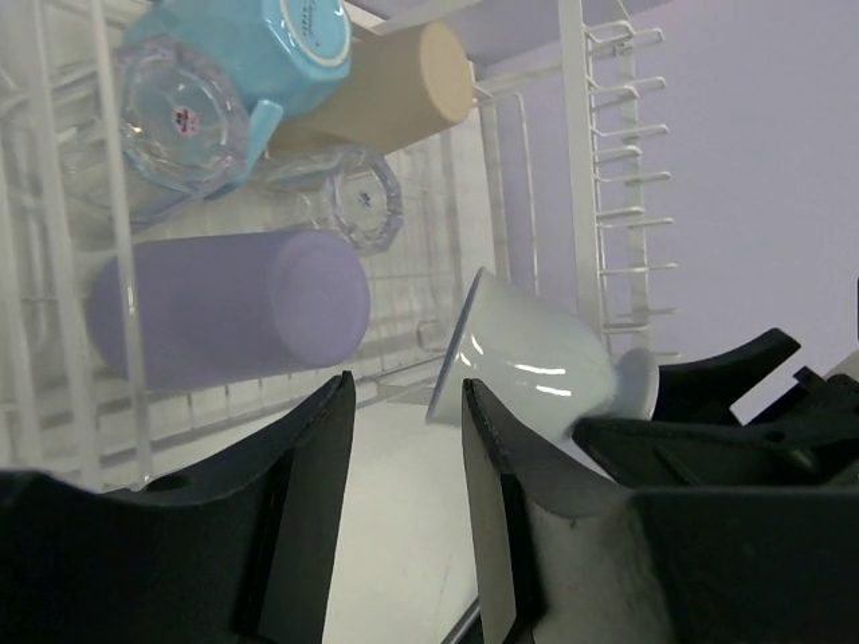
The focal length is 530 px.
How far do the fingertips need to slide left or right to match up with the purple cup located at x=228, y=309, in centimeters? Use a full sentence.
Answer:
Measured left/right from the fingertips, the purple cup located at x=228, y=309 sits 7.6 cm left.
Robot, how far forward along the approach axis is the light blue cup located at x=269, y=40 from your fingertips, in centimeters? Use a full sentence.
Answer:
Depth-wise, along the approach, the light blue cup located at x=269, y=40 lies in front of the fingers by 17.0 cm.
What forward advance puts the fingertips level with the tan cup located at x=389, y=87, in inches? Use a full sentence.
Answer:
The fingertips would draw level with the tan cup located at x=389, y=87 after a forward move of 9.2 in.
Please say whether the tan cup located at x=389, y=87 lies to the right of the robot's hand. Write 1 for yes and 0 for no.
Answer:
0
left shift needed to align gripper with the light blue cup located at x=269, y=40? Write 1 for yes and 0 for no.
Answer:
1
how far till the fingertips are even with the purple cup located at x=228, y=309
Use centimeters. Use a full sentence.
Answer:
The approach depth from the fingertips to the purple cup located at x=228, y=309 is about 5.9 cm.
